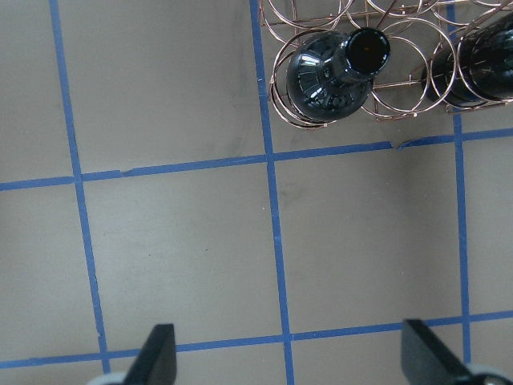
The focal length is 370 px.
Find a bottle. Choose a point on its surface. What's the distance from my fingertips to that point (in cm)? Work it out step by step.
Where the fingertips would meet: pixel (286, 329), depth ≈ 16.0 cm
Bottle: pixel (353, 56), depth ≈ 21.3 cm
Ahead = object depth - fingertip depth = 21.3 - 16.0 = 5.3 cm
Right of the fingertips ≈ 4.2 cm
Down from the fingertips ≈ -13.7 cm
Total distance = sqrt(ahead^2 + right^2 + down^2) = sqrt(5.3^2 + 4.2^2 + (-13.7)^2) = 15.3 cm
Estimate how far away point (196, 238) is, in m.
0.477
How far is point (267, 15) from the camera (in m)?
0.447
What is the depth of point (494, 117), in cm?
45.9
